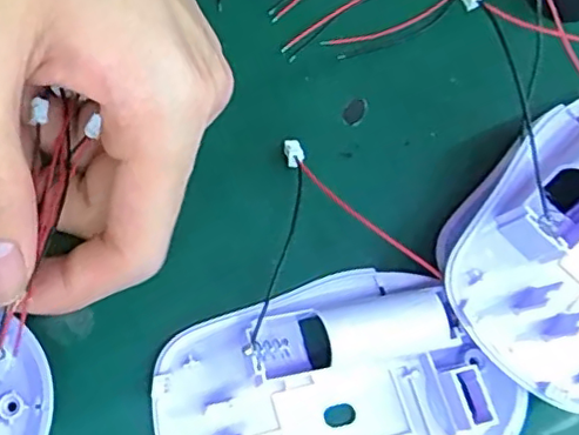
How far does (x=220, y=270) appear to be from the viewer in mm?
195

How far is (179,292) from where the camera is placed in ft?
0.626

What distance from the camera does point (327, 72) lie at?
0.224m

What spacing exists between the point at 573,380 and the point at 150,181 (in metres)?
0.119

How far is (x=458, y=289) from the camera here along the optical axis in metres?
0.186

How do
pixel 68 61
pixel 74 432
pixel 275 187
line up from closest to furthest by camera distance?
pixel 68 61 → pixel 74 432 → pixel 275 187

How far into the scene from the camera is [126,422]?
0.592ft

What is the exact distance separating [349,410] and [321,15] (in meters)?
0.129

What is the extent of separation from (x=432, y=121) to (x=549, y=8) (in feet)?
0.148

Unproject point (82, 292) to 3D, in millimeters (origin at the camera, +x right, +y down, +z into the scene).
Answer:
(-54, 20, 168)

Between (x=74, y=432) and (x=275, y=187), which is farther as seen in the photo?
(x=275, y=187)

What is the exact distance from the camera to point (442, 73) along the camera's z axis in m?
0.230

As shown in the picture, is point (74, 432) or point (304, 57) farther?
point (304, 57)

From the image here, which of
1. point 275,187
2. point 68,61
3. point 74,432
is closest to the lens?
point 68,61

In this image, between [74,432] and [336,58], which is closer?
[74,432]

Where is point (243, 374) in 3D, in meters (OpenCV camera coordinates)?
(-0.013, 0.043, 0.187)

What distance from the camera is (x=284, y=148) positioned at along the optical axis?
209 millimetres

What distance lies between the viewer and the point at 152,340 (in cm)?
18.5

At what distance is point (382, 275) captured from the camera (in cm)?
20.1

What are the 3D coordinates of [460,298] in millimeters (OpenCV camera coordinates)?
(43, 21, 186)

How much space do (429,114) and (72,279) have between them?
0.125 m

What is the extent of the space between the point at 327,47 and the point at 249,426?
0.123 metres

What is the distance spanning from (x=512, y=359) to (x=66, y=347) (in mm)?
119
